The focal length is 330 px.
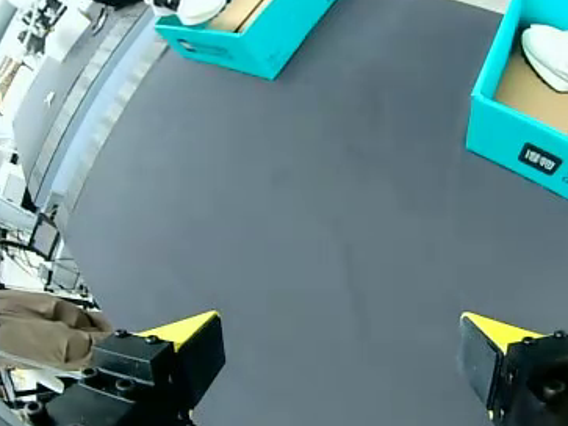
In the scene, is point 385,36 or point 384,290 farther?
point 385,36

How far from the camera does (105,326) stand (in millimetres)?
1571

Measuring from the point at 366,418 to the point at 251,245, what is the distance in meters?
0.34

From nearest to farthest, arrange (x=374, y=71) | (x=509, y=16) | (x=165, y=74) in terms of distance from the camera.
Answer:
(x=509, y=16) < (x=374, y=71) < (x=165, y=74)

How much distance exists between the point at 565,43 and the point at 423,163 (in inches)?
12.69

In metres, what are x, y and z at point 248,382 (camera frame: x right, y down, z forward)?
(-0.070, 0.282, 0.499)

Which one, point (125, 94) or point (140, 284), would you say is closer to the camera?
point (140, 284)

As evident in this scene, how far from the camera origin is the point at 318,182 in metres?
0.53

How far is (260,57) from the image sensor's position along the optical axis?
0.57m

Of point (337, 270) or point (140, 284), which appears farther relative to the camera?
point (140, 284)

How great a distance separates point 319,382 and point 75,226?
82.4 cm

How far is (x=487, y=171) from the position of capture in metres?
0.41

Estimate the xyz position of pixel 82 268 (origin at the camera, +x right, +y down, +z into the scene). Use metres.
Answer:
(-0.574, 0.157, 0.791)

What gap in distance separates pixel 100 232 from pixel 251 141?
0.49m

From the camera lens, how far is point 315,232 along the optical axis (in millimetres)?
511

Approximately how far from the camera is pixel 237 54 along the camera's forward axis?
0.60m

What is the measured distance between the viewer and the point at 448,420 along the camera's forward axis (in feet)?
1.15

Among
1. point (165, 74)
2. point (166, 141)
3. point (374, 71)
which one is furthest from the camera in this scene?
point (165, 74)

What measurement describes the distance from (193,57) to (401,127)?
22.75 inches

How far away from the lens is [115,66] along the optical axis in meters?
1.16

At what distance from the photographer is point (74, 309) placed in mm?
1412

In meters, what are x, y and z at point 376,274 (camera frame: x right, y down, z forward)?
(0.130, 0.090, 0.452)

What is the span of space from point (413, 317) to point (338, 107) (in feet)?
1.21
